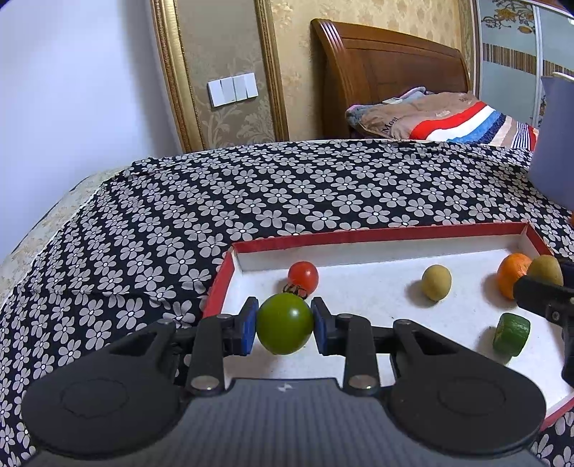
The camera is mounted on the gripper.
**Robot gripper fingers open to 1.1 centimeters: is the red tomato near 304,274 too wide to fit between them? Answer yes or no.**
yes

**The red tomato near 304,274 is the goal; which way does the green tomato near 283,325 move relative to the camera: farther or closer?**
farther

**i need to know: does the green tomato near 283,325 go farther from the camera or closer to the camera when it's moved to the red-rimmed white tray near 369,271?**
farther

